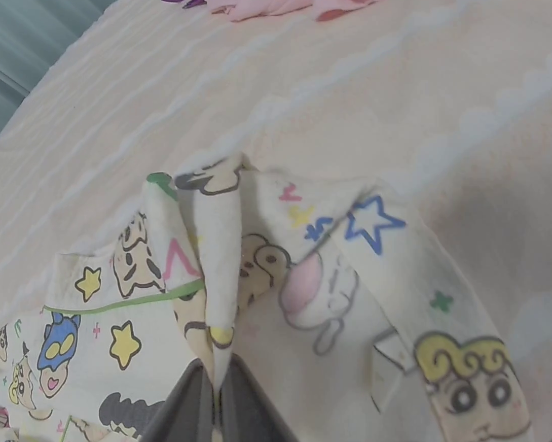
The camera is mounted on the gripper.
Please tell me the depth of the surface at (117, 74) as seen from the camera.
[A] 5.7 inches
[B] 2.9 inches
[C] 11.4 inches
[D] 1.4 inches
C
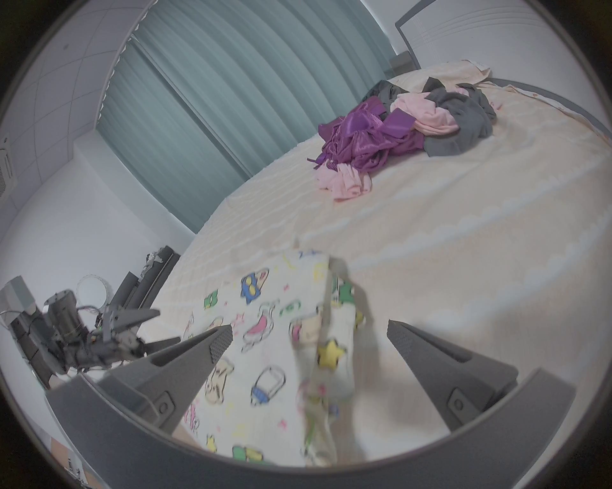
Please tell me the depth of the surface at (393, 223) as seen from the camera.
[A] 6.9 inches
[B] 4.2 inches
A
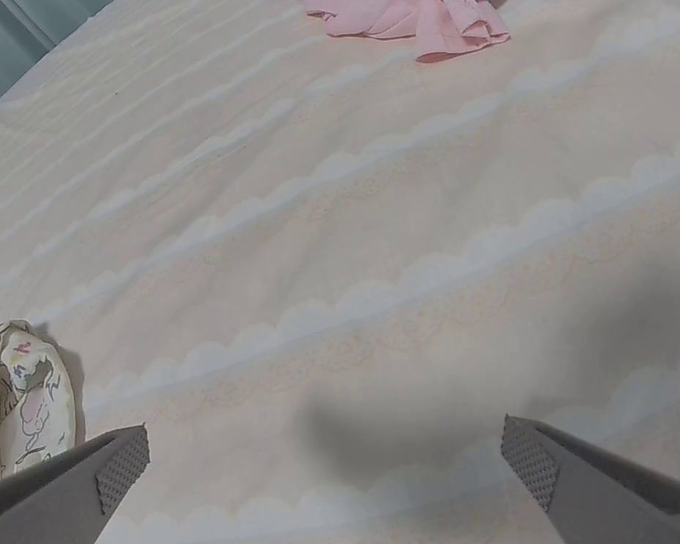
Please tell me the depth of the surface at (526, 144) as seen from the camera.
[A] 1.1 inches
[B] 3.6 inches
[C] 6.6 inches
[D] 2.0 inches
C
